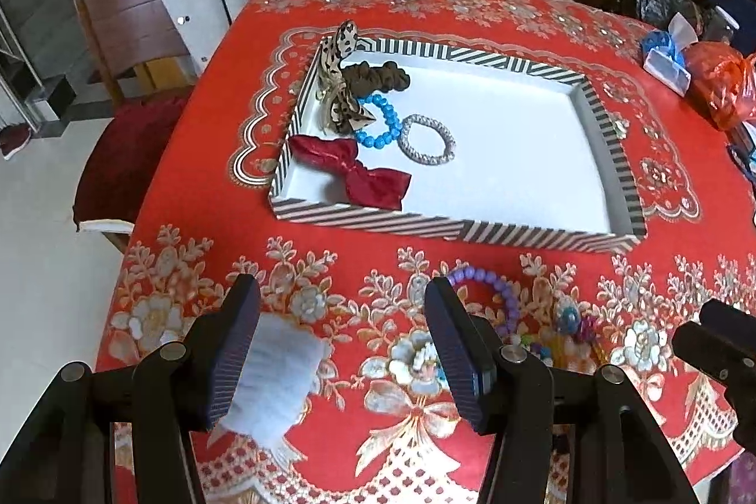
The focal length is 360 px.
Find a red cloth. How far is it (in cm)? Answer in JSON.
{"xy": [379, 187], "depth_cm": 26.8}
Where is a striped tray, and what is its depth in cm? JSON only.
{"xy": [540, 174], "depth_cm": 30.9}
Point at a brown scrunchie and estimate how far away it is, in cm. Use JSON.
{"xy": [363, 80], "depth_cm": 36.1}
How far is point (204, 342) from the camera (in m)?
0.081
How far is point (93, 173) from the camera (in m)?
0.743
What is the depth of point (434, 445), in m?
0.193
